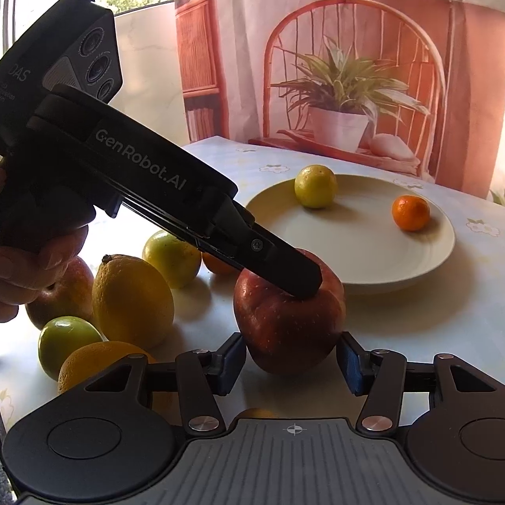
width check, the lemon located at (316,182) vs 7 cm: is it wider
no
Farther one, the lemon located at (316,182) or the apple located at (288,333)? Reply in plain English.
For the lemon located at (316,182) versus the apple located at (288,333), the deeper object is the lemon.
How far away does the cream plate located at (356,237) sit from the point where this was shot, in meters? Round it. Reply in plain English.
From the lens, the cream plate located at (356,237) is about 0.27 m away.
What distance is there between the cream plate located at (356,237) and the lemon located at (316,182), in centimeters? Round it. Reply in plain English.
The direct distance between the cream plate located at (356,237) and the lemon located at (316,182) works out to 7 cm.
